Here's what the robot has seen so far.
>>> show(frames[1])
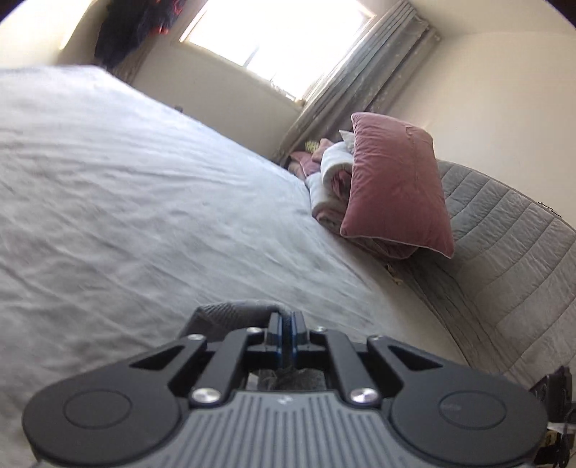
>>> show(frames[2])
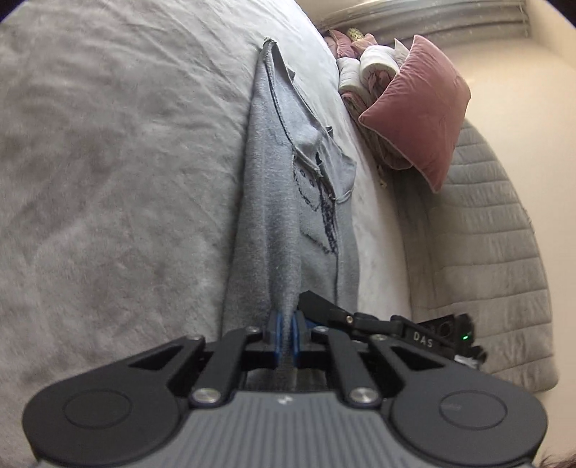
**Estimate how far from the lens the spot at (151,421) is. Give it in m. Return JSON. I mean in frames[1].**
{"estimate_m": 0.047}

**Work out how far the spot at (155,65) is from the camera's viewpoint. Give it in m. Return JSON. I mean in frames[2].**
{"estimate_m": 0.151}

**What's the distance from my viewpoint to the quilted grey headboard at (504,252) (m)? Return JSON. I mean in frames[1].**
{"estimate_m": 0.764}

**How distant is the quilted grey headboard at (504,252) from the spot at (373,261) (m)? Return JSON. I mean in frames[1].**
{"estimate_m": 0.540}

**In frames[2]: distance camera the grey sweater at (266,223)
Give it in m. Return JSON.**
{"estimate_m": 0.205}

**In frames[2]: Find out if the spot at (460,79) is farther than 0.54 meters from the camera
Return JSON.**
{"estimate": true}

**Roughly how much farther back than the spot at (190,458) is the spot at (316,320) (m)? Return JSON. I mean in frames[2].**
{"estimate_m": 0.126}

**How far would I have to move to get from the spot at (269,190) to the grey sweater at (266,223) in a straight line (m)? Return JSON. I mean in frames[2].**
{"estimate_m": 0.038}

